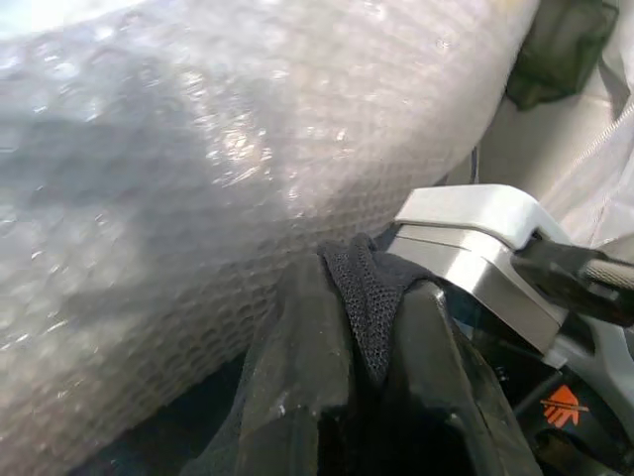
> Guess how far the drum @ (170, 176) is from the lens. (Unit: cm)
not in the image
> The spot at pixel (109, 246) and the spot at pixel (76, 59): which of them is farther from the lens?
the spot at pixel (109, 246)
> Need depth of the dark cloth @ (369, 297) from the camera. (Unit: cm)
7.3 centimeters
